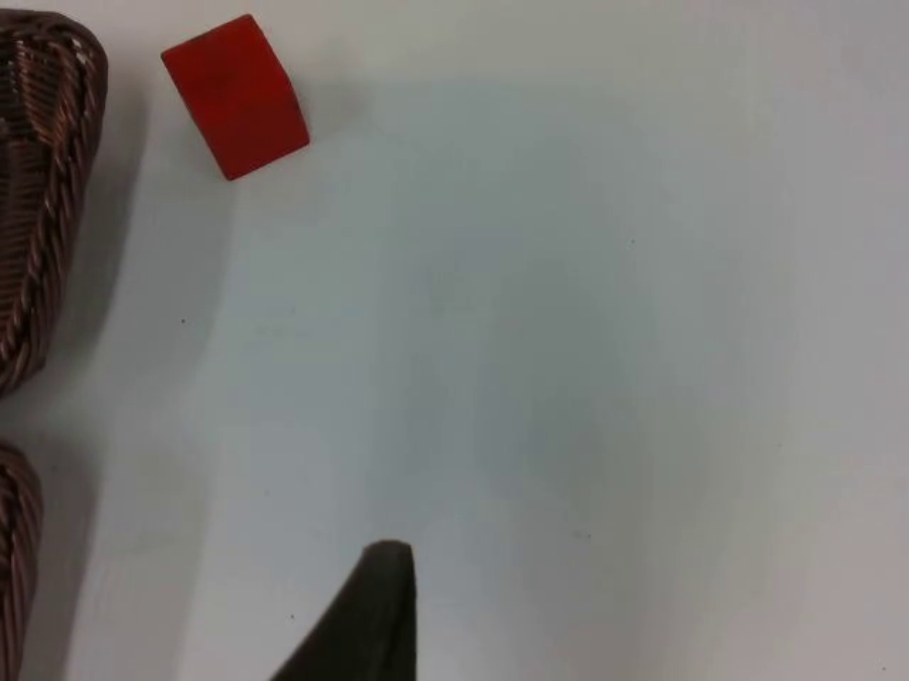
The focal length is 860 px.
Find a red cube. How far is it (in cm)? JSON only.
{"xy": [236, 95], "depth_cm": 41.2}
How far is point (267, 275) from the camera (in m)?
0.433
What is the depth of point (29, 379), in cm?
41.6
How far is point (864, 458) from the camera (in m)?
0.396
